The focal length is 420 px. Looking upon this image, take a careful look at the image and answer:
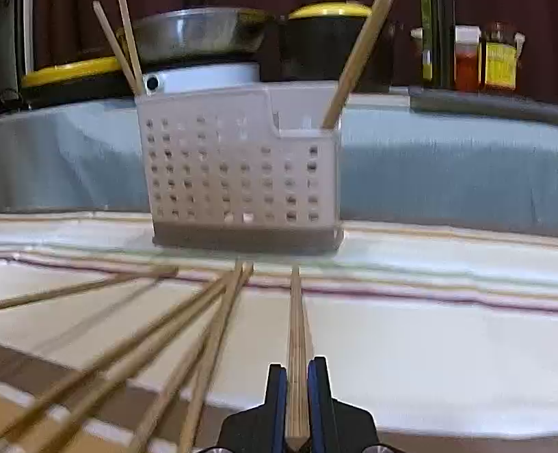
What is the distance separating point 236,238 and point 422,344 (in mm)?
202

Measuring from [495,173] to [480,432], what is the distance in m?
0.44

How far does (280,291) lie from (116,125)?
54.6cm

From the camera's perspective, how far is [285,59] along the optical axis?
75.3 centimetres

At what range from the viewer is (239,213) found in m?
0.37

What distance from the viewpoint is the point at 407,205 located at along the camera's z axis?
55.0cm

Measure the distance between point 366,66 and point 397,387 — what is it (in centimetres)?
62.5

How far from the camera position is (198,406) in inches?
7.34

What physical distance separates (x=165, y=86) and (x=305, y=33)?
27.0 centimetres

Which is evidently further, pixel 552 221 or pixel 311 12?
pixel 311 12

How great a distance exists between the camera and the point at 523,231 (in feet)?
1.32

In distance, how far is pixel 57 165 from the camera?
0.73 metres

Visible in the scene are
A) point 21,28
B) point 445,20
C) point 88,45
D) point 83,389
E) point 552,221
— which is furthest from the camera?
point 88,45

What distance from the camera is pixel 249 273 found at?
333mm

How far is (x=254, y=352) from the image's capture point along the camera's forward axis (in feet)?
0.76

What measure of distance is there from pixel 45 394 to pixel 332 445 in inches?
7.23

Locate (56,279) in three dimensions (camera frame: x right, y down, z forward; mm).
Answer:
(-204, 43, 343)

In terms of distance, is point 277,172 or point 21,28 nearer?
point 277,172

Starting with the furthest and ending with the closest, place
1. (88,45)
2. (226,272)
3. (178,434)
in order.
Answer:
(88,45), (226,272), (178,434)

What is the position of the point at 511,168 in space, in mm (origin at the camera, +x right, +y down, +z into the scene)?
(310, -85, 498)

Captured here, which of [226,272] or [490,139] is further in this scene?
[490,139]

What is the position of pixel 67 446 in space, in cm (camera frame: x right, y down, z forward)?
(-10.2, 10.0, 16.0)

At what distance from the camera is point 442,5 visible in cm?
59.8
